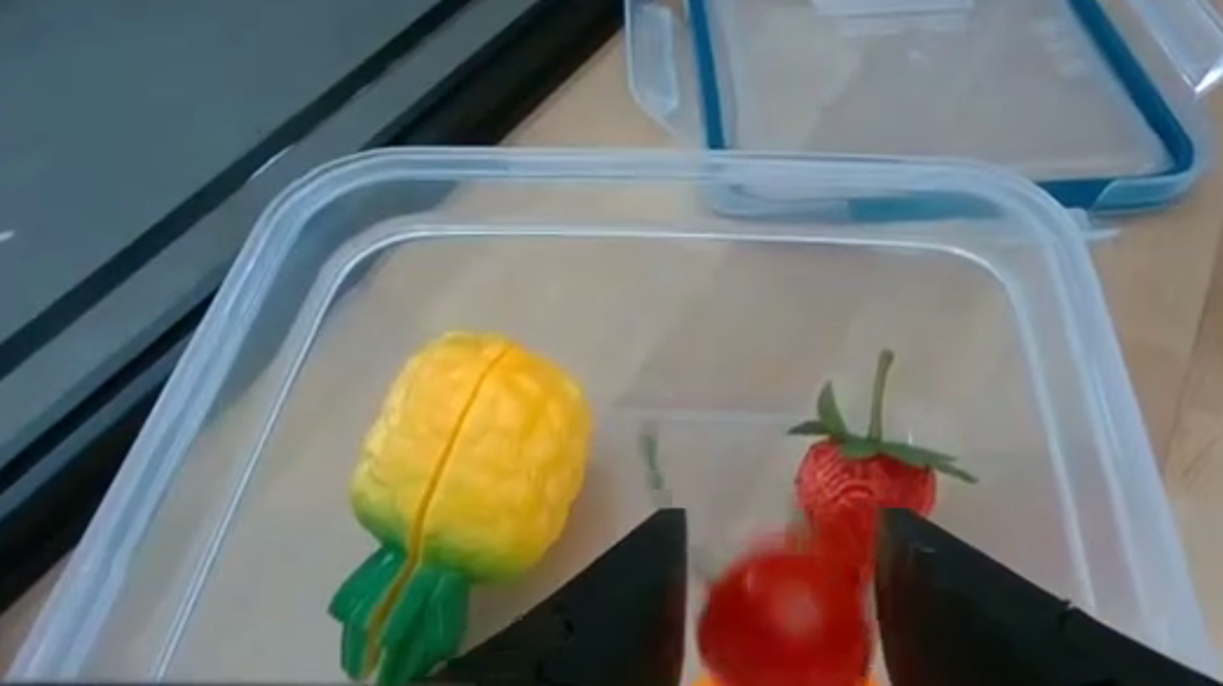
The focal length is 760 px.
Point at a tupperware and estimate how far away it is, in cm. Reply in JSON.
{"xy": [1046, 78], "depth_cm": 28.4}
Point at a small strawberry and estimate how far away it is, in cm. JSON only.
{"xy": [863, 476], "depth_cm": 16.8}
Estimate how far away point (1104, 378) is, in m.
0.133
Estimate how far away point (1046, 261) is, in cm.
15.0
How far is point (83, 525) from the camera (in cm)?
19.0
